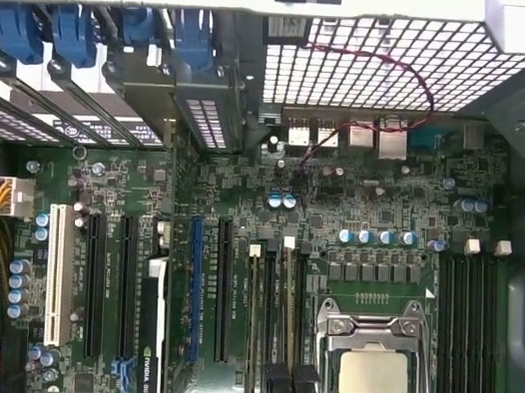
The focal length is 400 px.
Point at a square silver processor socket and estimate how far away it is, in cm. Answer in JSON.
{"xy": [371, 368], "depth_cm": 24.8}
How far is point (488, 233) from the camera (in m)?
0.256
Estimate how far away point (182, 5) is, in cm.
10.6
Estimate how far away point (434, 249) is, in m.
0.252
